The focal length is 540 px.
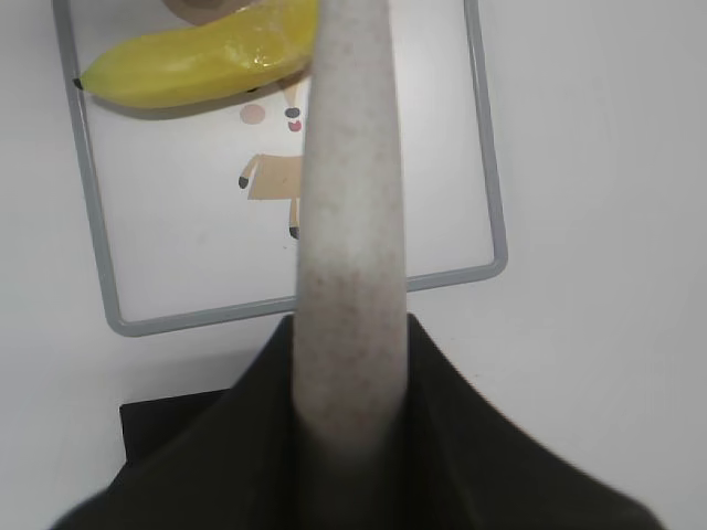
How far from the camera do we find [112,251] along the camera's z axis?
29.5cm

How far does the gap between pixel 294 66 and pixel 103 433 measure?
0.226 meters

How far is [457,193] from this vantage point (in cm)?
30.5

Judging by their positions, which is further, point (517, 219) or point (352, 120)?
point (517, 219)

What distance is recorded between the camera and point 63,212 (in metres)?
0.295

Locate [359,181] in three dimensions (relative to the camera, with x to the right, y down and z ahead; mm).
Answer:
(1, -10, 84)

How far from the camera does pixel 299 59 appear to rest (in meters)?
0.272

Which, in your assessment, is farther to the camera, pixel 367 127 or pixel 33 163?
pixel 33 163

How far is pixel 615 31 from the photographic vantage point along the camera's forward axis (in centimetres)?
31.1

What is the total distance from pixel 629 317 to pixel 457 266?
0.108 m

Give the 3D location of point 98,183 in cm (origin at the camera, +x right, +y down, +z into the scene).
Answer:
(-13.8, -3.2, 29.2)

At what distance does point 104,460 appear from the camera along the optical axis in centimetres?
30.5

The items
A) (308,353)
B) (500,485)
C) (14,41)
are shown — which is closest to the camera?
(500,485)

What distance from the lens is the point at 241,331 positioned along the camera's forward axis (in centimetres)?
30.6

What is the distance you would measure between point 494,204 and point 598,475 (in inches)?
6.88

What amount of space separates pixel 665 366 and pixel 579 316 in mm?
62

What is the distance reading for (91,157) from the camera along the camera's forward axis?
291 millimetres
